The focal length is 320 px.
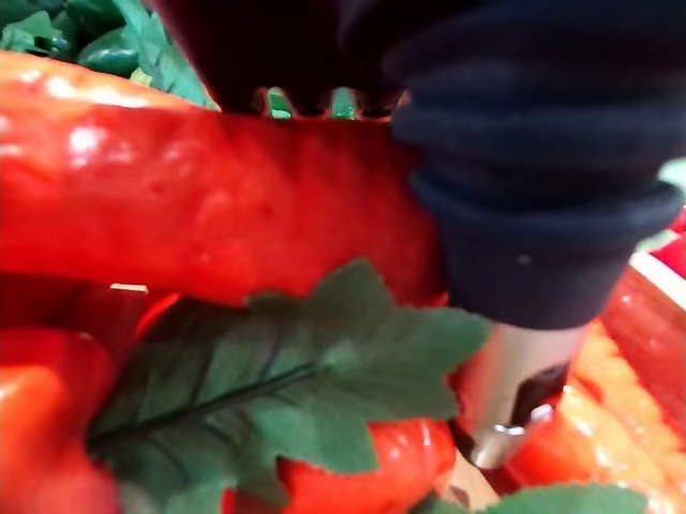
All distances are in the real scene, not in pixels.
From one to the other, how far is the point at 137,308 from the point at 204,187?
3.7cm

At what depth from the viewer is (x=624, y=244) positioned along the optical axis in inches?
1.98

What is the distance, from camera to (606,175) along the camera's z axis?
0.046m

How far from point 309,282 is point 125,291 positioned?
44 millimetres

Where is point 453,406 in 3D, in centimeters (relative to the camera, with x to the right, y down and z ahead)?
(1.9, 2.6, 6.1)

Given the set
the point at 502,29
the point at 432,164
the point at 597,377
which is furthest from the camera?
the point at 597,377

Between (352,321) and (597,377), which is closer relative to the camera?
(352,321)

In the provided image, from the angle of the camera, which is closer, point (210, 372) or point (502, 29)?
point (502, 29)

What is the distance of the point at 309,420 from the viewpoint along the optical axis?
0.060 meters

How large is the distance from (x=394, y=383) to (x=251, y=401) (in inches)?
1.07

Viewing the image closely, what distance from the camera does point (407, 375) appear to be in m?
0.060

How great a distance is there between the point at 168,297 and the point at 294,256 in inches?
1.33

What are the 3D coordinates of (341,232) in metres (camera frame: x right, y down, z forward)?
(-0.002, -0.006, 0.061)

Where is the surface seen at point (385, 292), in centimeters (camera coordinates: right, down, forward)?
(0.6, 0.5, 6.0)

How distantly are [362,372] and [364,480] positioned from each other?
0.066 feet

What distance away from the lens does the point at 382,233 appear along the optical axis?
0.062 m

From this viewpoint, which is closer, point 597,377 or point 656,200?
point 656,200

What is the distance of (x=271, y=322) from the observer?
0.210 feet

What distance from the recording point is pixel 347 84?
82 mm

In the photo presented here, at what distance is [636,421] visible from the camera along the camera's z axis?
9.3 cm

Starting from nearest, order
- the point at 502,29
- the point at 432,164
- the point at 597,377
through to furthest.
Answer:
1. the point at 502,29
2. the point at 432,164
3. the point at 597,377

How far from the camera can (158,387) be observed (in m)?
0.062

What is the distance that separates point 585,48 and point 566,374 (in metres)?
0.063
